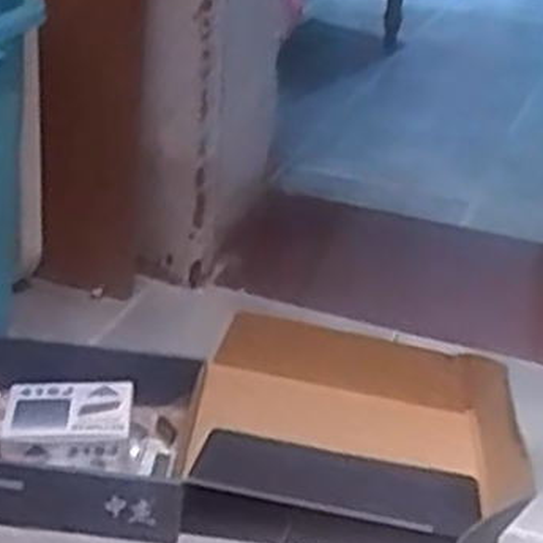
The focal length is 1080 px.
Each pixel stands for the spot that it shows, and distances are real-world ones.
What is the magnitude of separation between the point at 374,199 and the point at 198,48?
49.8 centimetres

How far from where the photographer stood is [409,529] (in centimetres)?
90.9

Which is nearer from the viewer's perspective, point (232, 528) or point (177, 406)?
point (232, 528)

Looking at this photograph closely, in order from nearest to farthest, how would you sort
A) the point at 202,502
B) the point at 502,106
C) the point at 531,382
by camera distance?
the point at 202,502, the point at 531,382, the point at 502,106

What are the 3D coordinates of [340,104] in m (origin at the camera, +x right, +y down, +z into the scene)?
(0.132, -0.321, 2.093)

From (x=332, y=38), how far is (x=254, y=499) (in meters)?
1.69

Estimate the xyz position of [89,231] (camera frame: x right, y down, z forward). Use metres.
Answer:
(-0.235, -0.052, 1.386)

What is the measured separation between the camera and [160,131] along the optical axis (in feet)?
4.28

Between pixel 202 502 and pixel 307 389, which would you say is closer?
pixel 202 502

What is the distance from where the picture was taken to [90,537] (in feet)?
3.07

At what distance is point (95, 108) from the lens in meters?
1.34

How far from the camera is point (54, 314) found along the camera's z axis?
129.4 cm

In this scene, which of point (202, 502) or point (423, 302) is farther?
point (423, 302)

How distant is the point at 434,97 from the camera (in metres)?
2.09

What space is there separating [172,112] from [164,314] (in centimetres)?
24.5

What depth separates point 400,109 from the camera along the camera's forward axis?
2.06m

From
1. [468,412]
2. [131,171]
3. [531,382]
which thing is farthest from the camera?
[131,171]

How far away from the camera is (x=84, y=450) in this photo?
101.2 centimetres

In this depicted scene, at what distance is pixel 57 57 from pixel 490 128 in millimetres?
908

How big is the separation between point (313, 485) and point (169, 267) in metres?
0.51

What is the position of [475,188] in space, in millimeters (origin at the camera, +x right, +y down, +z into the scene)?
(313, -128, 1683)

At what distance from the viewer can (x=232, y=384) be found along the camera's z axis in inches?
41.24

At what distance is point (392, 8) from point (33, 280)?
1.39 meters
